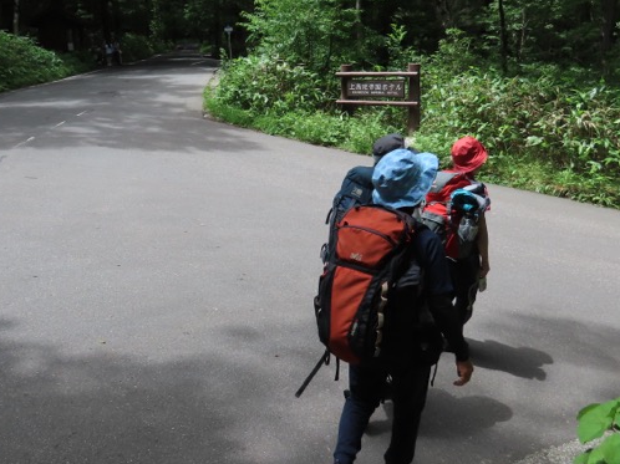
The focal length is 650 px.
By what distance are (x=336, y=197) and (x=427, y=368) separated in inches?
35.2

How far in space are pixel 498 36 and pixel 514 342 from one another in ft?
82.3

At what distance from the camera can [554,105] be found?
11.0 m

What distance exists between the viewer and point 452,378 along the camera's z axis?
4323mm

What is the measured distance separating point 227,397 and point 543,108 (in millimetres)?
9040

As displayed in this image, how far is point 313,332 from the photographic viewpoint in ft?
15.7

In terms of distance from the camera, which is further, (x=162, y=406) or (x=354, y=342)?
(x=162, y=406)

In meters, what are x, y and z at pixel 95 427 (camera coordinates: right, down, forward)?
(-1.15, 1.04, 3.45)

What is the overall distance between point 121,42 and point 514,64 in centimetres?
3445

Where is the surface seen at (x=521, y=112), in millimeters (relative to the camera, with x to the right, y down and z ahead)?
(3610, -2055, 11257)

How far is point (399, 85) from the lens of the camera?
13.4 meters

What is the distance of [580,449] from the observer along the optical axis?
3583 mm

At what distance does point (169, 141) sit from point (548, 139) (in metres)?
7.07

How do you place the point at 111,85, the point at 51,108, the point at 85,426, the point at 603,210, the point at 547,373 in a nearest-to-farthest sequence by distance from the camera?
the point at 85,426 < the point at 547,373 < the point at 603,210 < the point at 51,108 < the point at 111,85

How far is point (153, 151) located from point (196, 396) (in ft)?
28.2

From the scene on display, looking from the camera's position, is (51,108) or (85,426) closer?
(85,426)

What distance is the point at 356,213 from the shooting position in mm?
2772

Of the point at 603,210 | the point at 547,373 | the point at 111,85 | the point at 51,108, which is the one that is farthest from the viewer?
the point at 111,85

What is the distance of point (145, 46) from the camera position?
5392 cm

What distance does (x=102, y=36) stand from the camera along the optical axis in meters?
43.9

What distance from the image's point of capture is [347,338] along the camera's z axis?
8.66 feet

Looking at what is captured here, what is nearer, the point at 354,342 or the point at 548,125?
the point at 354,342

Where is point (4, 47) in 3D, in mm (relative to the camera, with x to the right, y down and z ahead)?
(-11722, -7062, 24205)
